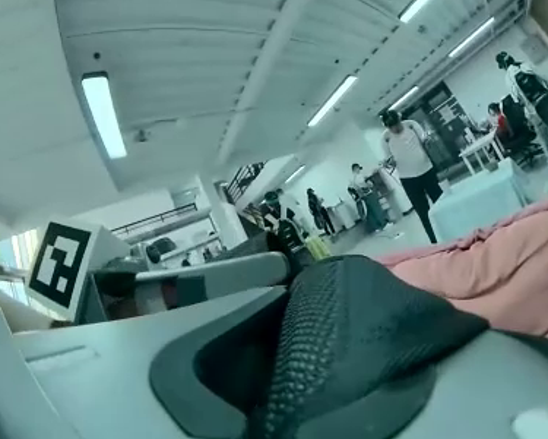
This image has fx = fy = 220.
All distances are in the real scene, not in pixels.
dist the point at x=162, y=44 to the point at x=158, y=110? A rough figure will do. Reply in plain English.
Straight line: 94 centimeters.
dist the point at x=366, y=190 to the point at x=240, y=60? A rough figure will do. Reply in plain English.
Straight line: 389 centimeters.
dist the point at x=205, y=56 to the point at x=366, y=25? A rough figure will do. Reply in plain English.
Straight line: 222 centimeters.
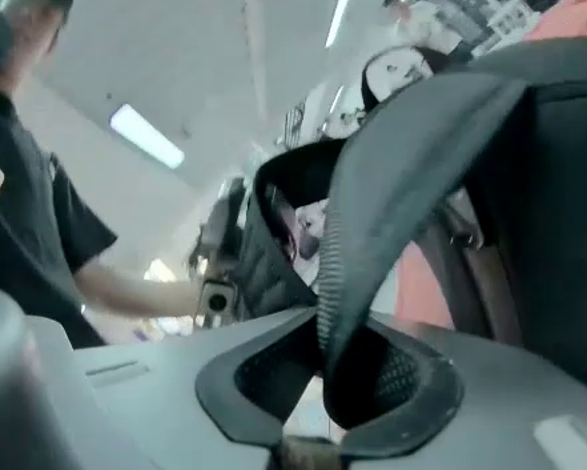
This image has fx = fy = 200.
dist the point at x=244, y=112 to the point at x=268, y=56? A rough figure will do. Reply in plain English.
Straight line: 110 centimeters.
dist the point at x=161, y=135 to the point at x=212, y=53? A rough figure will do. Reply in plain English.
Straight line: 115 centimeters.
dist the point at x=181, y=120 to the point at x=218, y=63? A rough figure will do. Reply in plain English.
Straight line: 90 centimeters.
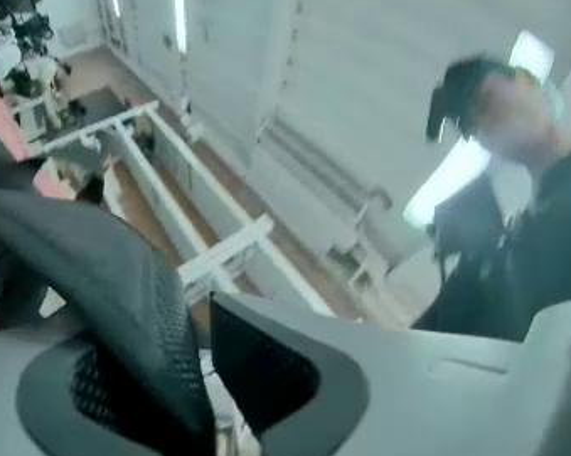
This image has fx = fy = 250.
dist the point at x=283, y=19 to the point at x=216, y=53? A rough figure will do. Reply in plain English.
Straight line: 134 centimeters.
dist the point at x=211, y=115 to the point at x=162, y=234? A rough figure will do. Reply in plain English.
Straight line: 215 centimeters.
dist the point at x=389, y=222 to the point at x=172, y=214? A rough figure will do. Reply in plain English.
Straight line: 197 centimeters.
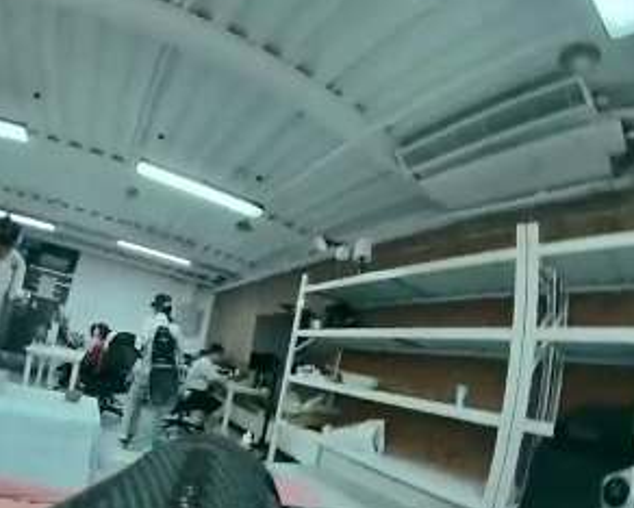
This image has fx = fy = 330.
dist the point at x=315, y=281 to the point at x=546, y=396? A rough figure will do. Reply in plain English.
Straight line: 299 centimeters.
dist the point at x=207, y=176 to the point at x=35, y=94? A rough figure will do. Reply in plain English.
Straight line: 188 centimeters.
dist the point at x=459, y=183 to the point at x=344, y=326? A rough figure will do. Reply in plain English.
Straight line: 147 centimeters.
